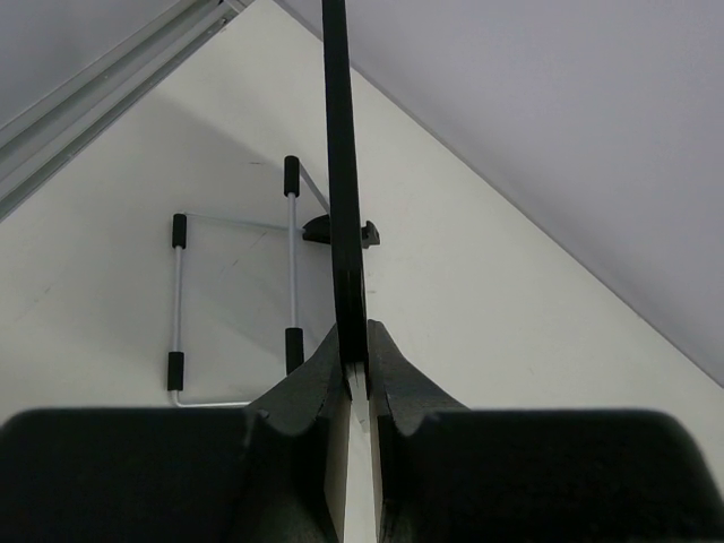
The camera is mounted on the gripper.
### What is the depth value of the spot at pixel (358, 462)?
Approx. 13.9 inches

### Find the distance between the spot at pixel (233, 439) and the spot at pixel (455, 371).
Approx. 16.9 inches

### distance from the spot at pixel (358, 462) to the spot at pixel (301, 243)?
Approx. 7.6 inches

### I'm trying to tell which is farther from the camera, the spot at pixel (324, 424) or the spot at pixel (233, 439).
The spot at pixel (324, 424)

### the camera and the spot at pixel (455, 371) more than 10 inches apart? True or false?
True

